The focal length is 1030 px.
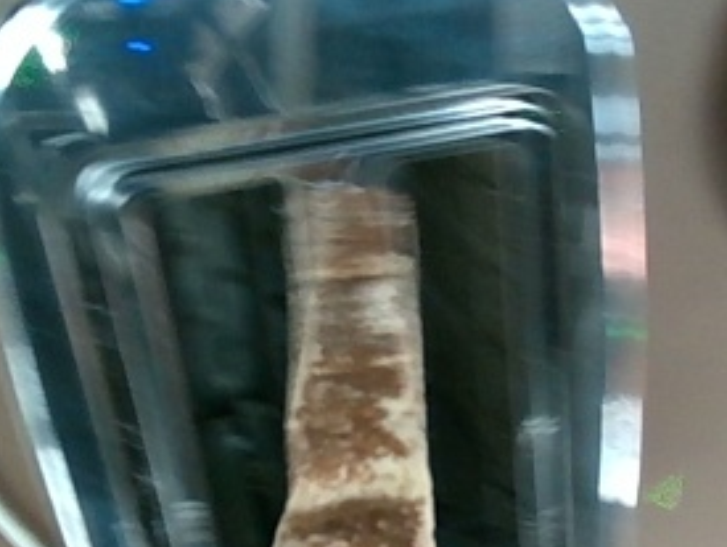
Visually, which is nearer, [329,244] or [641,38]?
[329,244]

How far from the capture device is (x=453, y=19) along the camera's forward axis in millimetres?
228

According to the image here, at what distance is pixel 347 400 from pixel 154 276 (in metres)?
0.09

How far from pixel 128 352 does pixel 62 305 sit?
0.02 meters

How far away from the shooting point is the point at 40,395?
23.4 centimetres

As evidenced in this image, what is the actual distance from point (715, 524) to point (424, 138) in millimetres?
394

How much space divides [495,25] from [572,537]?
15.1 centimetres

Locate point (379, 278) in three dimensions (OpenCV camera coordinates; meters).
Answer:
(0.003, 0.001, 0.177)

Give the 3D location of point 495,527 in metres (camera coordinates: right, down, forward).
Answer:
(0.039, 0.075, 0.298)

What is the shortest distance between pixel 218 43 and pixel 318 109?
0.03 metres

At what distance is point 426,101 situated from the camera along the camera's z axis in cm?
23.1

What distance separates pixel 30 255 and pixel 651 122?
12.06 inches

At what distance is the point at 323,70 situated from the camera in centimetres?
22.4

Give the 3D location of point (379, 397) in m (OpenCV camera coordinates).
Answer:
(0.003, 0.019, 0.153)

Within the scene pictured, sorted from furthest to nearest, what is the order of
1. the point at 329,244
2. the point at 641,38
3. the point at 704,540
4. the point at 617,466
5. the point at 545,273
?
the point at 704,540 → the point at 641,38 → the point at 617,466 → the point at 545,273 → the point at 329,244

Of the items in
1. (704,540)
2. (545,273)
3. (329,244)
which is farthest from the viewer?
(704,540)

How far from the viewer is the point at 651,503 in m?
0.53

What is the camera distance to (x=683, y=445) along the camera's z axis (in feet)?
1.70

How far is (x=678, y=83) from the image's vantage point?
1.462 ft

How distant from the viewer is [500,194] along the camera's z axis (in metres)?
0.25

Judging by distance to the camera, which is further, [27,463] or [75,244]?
[27,463]

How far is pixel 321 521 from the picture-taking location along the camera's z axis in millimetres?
137

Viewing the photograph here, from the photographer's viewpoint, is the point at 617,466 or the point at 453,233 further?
the point at 617,466
